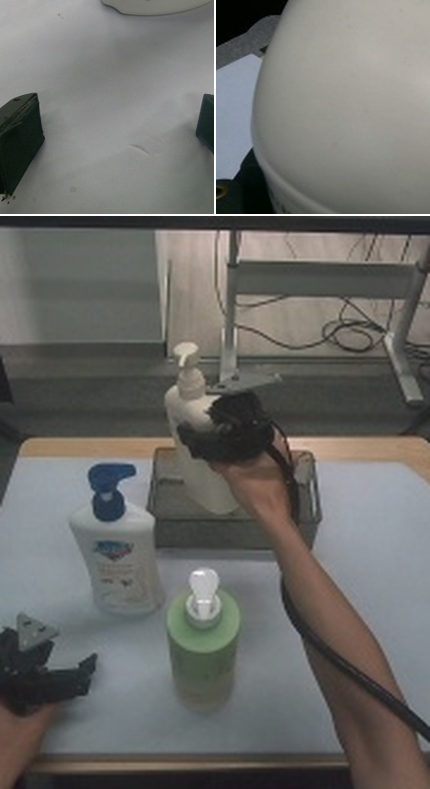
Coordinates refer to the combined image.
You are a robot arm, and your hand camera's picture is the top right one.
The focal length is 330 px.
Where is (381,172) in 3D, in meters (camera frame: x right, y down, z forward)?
(0.010, 0.011, 0.053)

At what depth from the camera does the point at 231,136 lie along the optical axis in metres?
0.378

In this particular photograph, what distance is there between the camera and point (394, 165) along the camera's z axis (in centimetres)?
5.3

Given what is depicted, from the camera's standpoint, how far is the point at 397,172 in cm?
5.3

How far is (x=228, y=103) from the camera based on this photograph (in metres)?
0.416

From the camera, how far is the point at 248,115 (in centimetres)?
40.2

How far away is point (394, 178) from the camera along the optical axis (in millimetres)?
53

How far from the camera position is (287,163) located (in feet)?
0.203

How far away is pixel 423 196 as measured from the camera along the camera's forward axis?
0.052 meters

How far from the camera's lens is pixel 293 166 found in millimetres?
61
